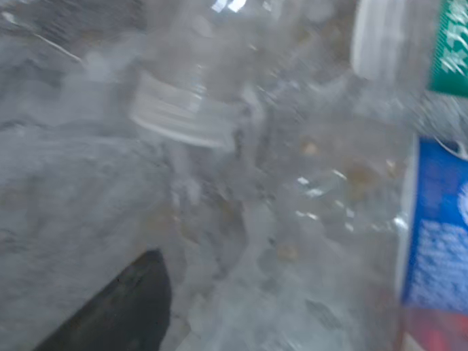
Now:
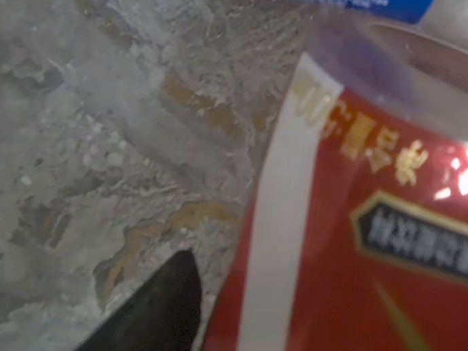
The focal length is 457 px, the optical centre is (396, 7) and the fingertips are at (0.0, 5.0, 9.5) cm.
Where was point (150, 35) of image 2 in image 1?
[345, 321]
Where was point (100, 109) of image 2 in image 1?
out of view
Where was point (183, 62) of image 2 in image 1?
[363, 339]
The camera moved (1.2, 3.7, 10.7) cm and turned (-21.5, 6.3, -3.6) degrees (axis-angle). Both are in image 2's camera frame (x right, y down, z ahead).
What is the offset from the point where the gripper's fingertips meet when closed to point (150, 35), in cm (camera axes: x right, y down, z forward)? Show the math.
Match in image 1: (345, 321)
Lens distortion: small
Corrected for the turn = (345, 321) rotated by (21.5, -6.3, 3.6) degrees = (293, 111)
Shift in x = 293 - 150 = 143 px
Pixels from centre = 293 - 396 = -103 px
Depth = (focal length × move right - pixels from centre × move ahead) / shift = (457 × 1.2 - (-103) × 10.7) / 143 = (548.4 - (-1102.1)) / 143 = 1650.5 / 143 = 11.5 cm
Right of the camera = (x - centre x) × depth / focal length = (150 - 396) × 11.5 / 457 = -6.2 cm
Down from the camera = (y - centre y) × depth / focal length = (35 - 7) × 11.5 / 457 = 0.7 cm
Offset = (right, down, depth) - fingertips = (-6.2, 0.7, 11.5) - (0.0, 5.0, 9.5) = (-6.2, -4.3, 2.0) cm
Between the fingers? no
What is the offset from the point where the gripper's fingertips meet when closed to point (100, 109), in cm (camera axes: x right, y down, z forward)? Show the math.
Match in image 1: out of view, so can't triangulate
Estimated depth ≈ 11.8 cm
Right of the camera ≈ -7.6 cm
Down from the camera ≈ 2.4 cm
Offset = (right, down, depth) - fingertips = (-7.6, 2.4, 11.8) - (0.0, 5.0, 9.5) = (-7.6, -2.6, 2.3) cm
Between the fingers? no
